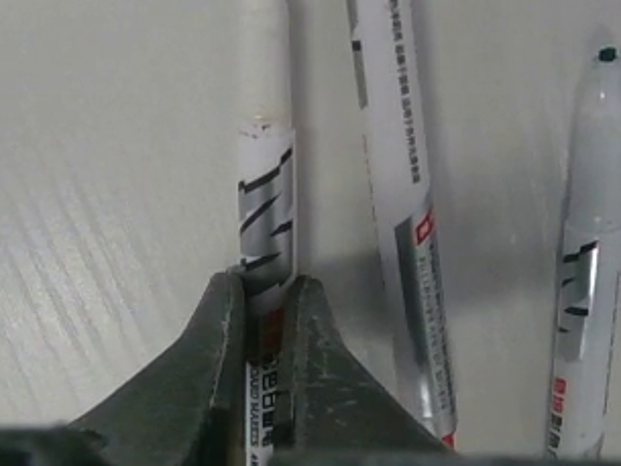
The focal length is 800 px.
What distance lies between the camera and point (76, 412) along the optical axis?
16.2 cm

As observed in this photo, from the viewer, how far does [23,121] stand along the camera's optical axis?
0.444 ft

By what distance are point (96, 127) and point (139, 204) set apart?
0.016 m

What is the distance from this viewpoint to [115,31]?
5.06 inches

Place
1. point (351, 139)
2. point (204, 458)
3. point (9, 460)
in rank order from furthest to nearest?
point (351, 139) > point (204, 458) > point (9, 460)

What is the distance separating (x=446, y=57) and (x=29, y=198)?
0.077 meters

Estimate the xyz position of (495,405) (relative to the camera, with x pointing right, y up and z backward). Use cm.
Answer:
(3.7, -3.4, -15.9)

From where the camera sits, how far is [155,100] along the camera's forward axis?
13.3 cm

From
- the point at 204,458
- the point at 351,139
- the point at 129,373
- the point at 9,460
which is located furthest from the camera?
the point at 129,373

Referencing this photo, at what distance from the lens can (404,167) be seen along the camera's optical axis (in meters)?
0.137

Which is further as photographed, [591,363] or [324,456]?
[591,363]

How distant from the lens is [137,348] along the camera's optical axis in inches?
6.10

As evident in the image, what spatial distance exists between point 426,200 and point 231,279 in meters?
0.037

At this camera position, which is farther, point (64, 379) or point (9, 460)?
point (64, 379)

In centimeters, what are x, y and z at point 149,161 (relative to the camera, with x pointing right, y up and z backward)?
(-2.8, 1.2, -13.8)

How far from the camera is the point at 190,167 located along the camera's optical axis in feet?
0.454

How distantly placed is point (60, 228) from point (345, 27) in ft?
0.205

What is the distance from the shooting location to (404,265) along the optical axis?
0.468ft

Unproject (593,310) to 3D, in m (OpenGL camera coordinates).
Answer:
(0.051, -0.014, -0.143)

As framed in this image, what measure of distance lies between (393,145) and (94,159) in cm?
5.2

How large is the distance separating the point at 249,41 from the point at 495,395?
0.084m

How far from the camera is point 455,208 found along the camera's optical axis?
0.461 feet

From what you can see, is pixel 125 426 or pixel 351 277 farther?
pixel 351 277
